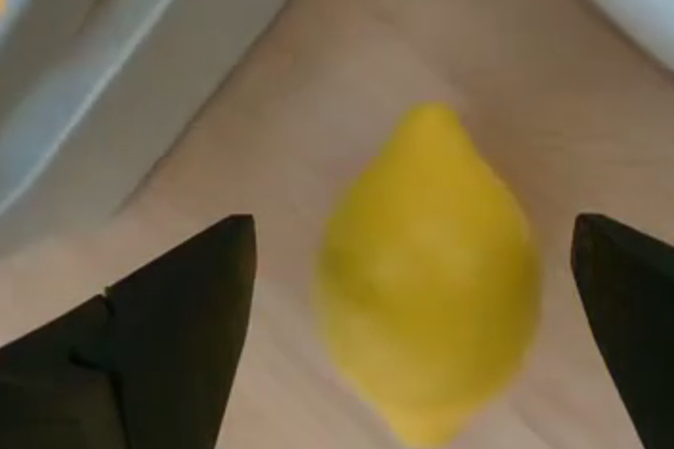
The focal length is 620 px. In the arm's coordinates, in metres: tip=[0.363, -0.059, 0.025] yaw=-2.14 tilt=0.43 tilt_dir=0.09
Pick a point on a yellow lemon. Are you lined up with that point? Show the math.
Yellow lemon: pixel (430, 266)
Spot straight below the gripper: (421, 248)
Gap right in the image ≈ 0.002 m
Gap up in the image ≈ -0.002 m
Image right, in the arm's axes = (cos(yaw), sin(yaw)) = (cos(-2.14), sin(-2.14)) = (-0.539, -0.842)
Image up, in the arm's axes = (-sin(yaw), cos(yaw)) = (0.842, -0.539)
Move = gap right * image right + gap up * image up = 0.002 * (-0.539, -0.842) + (-0.002) * (0.842, -0.539) = (-0.003, -0.001) m
New position = tip + move = (0.363, -0.059) + (-0.003, -0.001) = (0.360, -0.060) m
Distance to move = sqrt((-0.003)^2 + (-0.001)^2) = 0.003 m
Lined up (within 0.02 m)? 0.003 < 0.02, so yes
